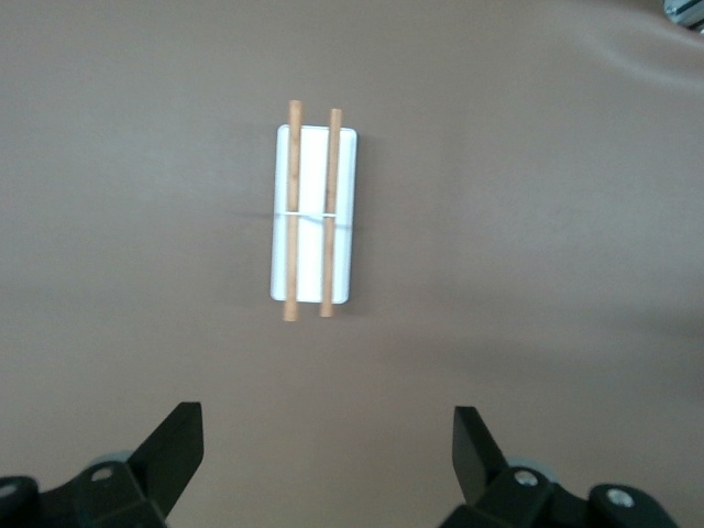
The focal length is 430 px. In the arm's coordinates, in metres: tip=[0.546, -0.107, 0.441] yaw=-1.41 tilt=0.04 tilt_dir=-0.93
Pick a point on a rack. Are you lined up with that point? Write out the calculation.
Rack: at (314, 216)
Going straight down, the gripper lands at: (336, 293)
Gap right in the image ≈ -0.022 m
Gap up in the image ≈ 0.101 m
Image right, in the arm's axes = (cos(yaw), sin(yaw)) = (cos(-1.41), sin(-1.41)) = (0.160, -0.987)
Image up, in the arm's axes = (-sin(yaw), cos(yaw)) = (0.987, 0.160)
Move = gap right · image right + gap up · image up = -0.022 · (0.160, -0.987) + 0.101 · (0.987, 0.160) = (0.096, 0.038) m
New position = tip + move = (0.546, -0.107) + (0.096, 0.038) = (0.642, -0.069) m
Distance to move = √(0.096² + 0.038²) = 0.103 m
Lined up (within 0.02 m)? 0.103 ≥ 0.02, so no
